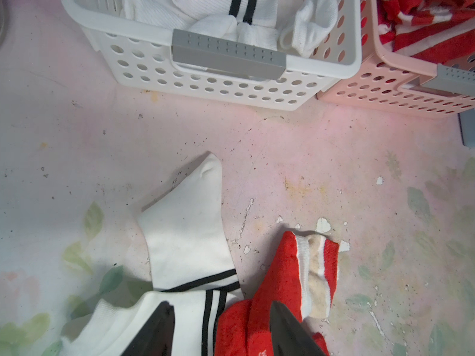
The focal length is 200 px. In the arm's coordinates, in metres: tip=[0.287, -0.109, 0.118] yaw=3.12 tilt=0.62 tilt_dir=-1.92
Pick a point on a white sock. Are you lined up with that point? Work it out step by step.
White sock: pixel (185, 240)
Going straight down, the gripper lands at: (198, 257)
Gap right in the picture ≈ -0.013 m
Gap up in the picture ≈ 0.016 m
Picture right, in the arm's axes = (cos(yaw), sin(yaw)) = (cos(3.12), sin(3.12)) = (-1.000, 0.022)
Picture up, in the arm's axes = (-sin(yaw), cos(yaw)) = (-0.022, -1.000)
Move = gap right × picture right + gap up × picture up = -0.013 × (-1.000, 0.022) + 0.016 × (-0.022, -1.000) = (0.013, -0.016) m
New position = tip + move = (0.287, -0.109) + (0.013, -0.016) = (0.300, -0.125) m
Length of the move = √(0.013² + (-0.016)²) = 0.021 m
Lined up (within 0.02 m)? 0.021 ≥ 0.02, so no
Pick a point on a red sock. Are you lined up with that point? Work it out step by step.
Red sock: pixel (274, 271)
Going straight down, the gripper lands at: (198, 257)
Gap right in the picture ≈ 0.070 m
Gap up in the picture ≈ -0.011 m
Picture right, in the arm's axes = (cos(yaw), sin(yaw)) = (cos(3.12), sin(3.12)) = (-1.000, 0.022)
Picture up, in the arm's axes = (-sin(yaw), cos(yaw)) = (-0.022, -1.000)
Move = gap right × picture right + gap up × picture up = 0.070 × (-1.000, 0.022) + (-0.011) × (-0.022, -1.000) = (-0.070, 0.013) m
New position = tip + move = (0.287, -0.109) + (-0.070, 0.013) = (0.217, -0.096) m
Length of the move = √((-0.070)² + 0.013²) = 0.071 m
Lined up (within 0.02 m)? 0.071 ≥ 0.02, so no
